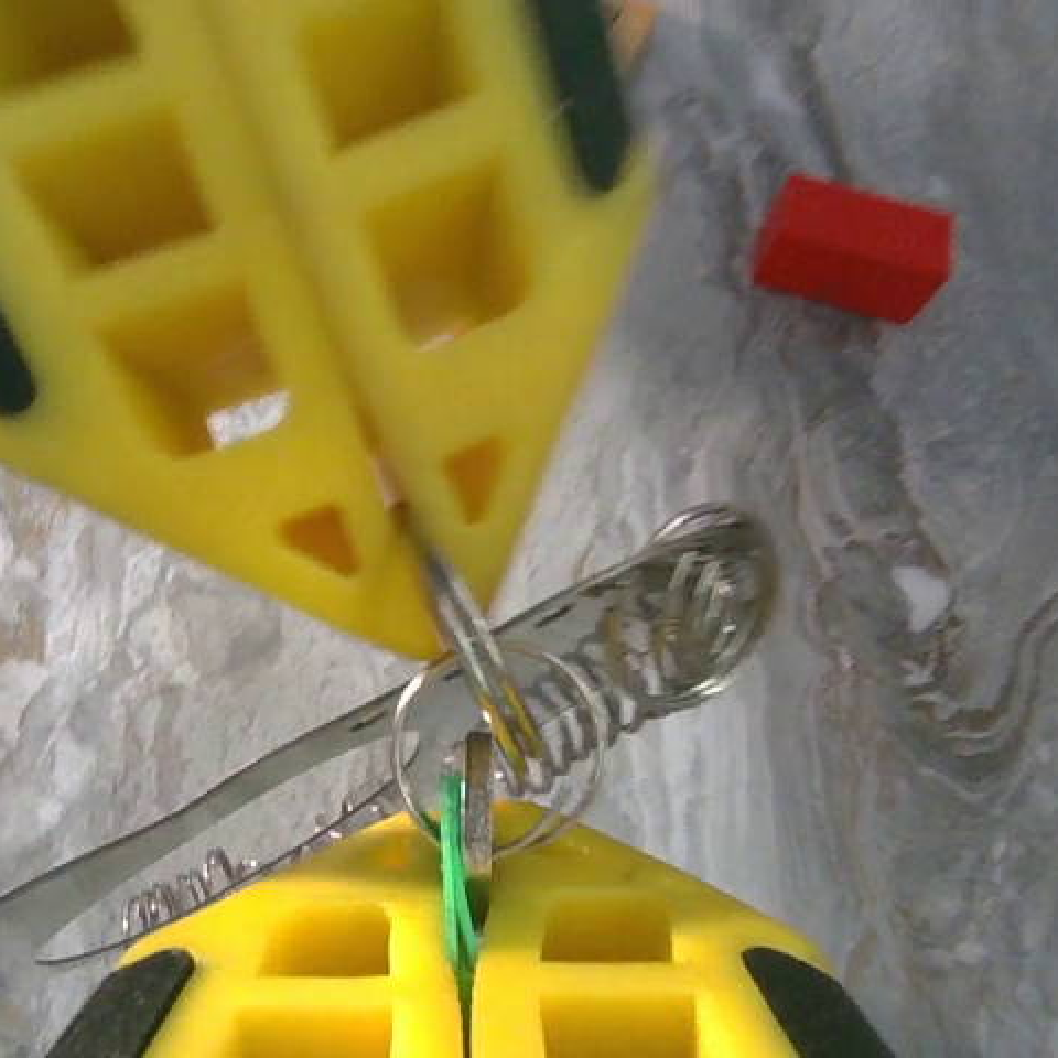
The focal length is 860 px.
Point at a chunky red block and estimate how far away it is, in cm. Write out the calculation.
Location: (847, 247)
Endpoints: (766, 226), (947, 275)
Size in pixels = √((947 − 766)² + (275 − 226)²) = 188 px
Actual size ≈ 6.3 cm
Depth = focal length × actual size ÷ size in pixels = 860 × 6.3 ÷ 188 = 28.8 cm
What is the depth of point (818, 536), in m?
0.28
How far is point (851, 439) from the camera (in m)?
0.30
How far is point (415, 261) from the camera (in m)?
0.07
